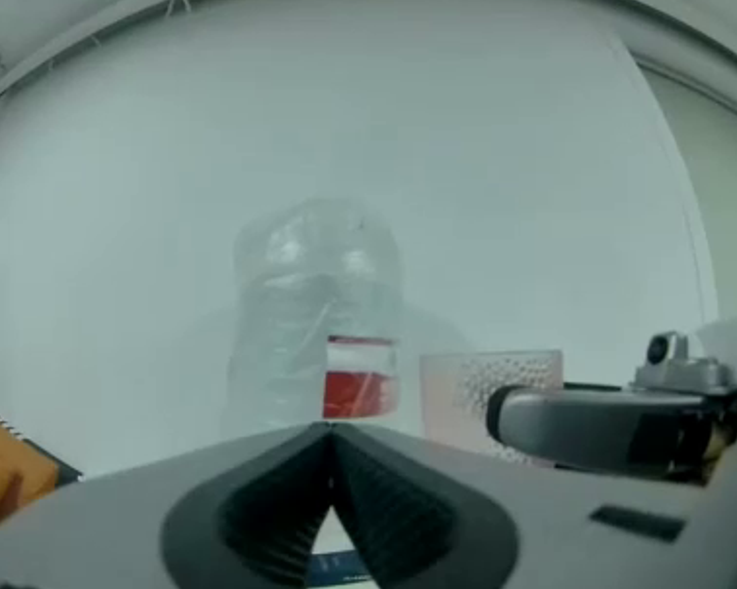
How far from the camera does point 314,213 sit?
1.245ft

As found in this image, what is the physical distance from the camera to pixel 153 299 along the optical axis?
0.658 metres

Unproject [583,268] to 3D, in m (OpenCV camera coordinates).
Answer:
(0.521, -0.059, 0.637)

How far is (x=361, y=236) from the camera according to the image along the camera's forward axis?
390mm

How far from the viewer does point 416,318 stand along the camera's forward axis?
24.62 inches

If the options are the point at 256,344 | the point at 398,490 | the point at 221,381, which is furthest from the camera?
the point at 221,381

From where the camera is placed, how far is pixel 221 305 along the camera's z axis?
64.9 centimetres

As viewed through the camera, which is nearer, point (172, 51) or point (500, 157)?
point (500, 157)

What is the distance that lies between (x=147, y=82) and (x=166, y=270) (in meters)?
0.893

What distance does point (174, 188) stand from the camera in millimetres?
720

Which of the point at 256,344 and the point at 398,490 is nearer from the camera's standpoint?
the point at 398,490

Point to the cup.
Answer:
(486, 391)

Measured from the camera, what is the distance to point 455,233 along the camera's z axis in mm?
661

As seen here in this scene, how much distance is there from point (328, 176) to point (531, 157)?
0.542 metres

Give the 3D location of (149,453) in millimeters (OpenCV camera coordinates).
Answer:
(-548, 418, 582)

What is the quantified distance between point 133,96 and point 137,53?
1.217 feet

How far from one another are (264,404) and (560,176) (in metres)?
0.854

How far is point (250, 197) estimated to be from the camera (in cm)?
70.1

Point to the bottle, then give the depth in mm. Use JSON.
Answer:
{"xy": [320, 320], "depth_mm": 349}
